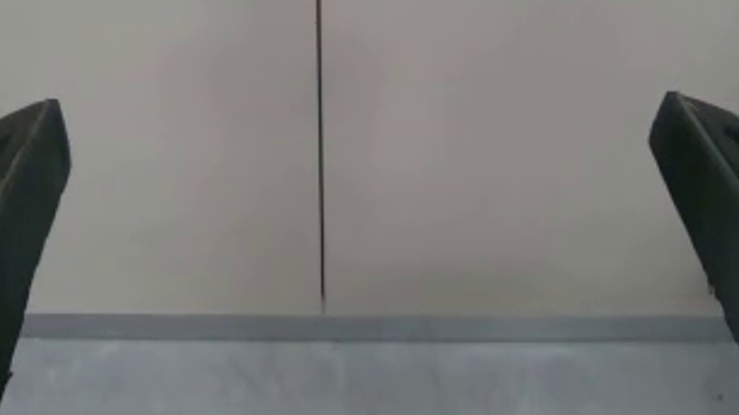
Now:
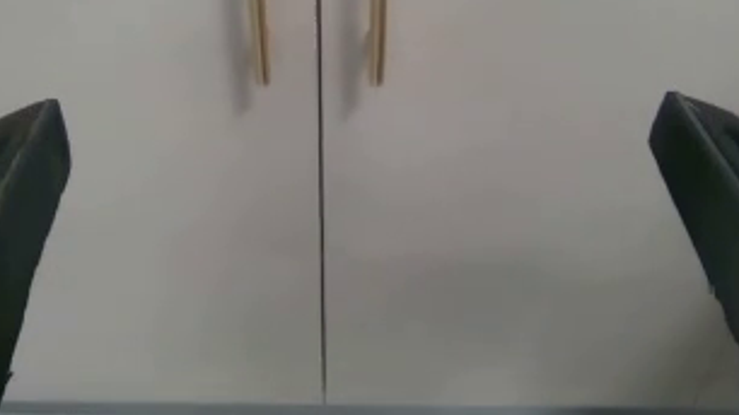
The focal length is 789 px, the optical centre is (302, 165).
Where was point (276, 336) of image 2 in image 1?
[269, 230]
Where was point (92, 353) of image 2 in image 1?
[63, 252]
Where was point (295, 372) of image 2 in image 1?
[293, 286]
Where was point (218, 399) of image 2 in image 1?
[205, 310]
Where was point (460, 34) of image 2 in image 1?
out of view
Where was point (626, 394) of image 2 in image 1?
[661, 302]
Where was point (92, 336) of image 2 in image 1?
[62, 230]
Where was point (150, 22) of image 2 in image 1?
out of view
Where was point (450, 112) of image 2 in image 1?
out of view
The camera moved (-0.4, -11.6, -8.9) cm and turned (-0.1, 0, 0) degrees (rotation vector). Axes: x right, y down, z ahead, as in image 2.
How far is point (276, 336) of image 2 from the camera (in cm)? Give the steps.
In image 1: (269, 230)
Lens distortion: small
Without the rotation = (269, 230) rotated by (0.1, 0, 0) degrees = (269, 229)
Shift in y = 229 - 336 = -107 px
Pixels from centre = 229 - 165 = 64 px
Depth = (focal length · move down - pixels from centre · move ahead) / shift = (789 · (-11.6) - 64 · (-8.9)) / (-107) = (-9152.4 - (-569.6)) / (-107) = -8582.8 / (-107) = 80.2 cm
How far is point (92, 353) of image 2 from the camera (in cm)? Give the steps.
In image 1: (63, 252)
Lens distortion: small
Without the rotation = (63, 252) rotated by (0.1, 0, 0) degrees = (63, 251)
Shift in y = 251 - 353 = -102 px
Pixels from centre = 251 - 165 = 86 px
Depth = (focal length · move down - pixels from centre · move ahead) / shift = (789 · (-11.6) - 86 · (-8.9)) / (-102) = (-9152.4 - (-765.4)) / (-102) = -8387 / (-102) = 82.2 cm
